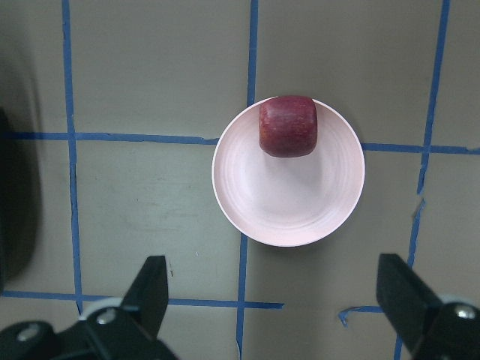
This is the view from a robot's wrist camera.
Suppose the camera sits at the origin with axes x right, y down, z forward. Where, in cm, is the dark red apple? 4.5, -6.5, 38.5
